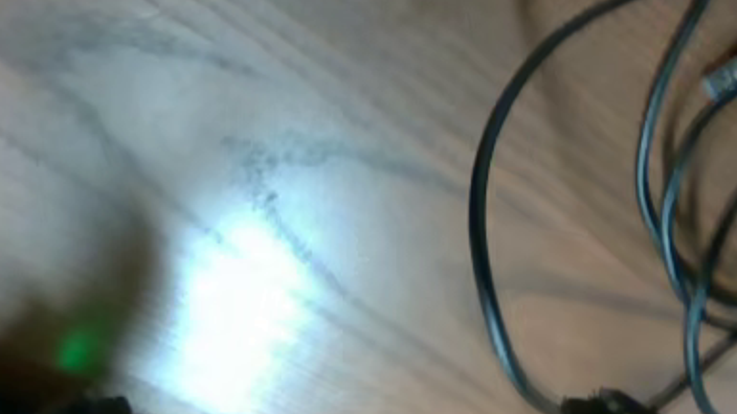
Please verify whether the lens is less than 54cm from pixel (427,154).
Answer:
Yep.
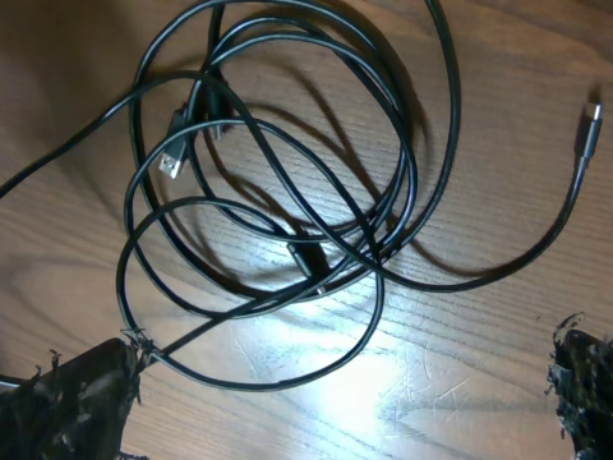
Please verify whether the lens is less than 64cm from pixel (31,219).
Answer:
Yep.
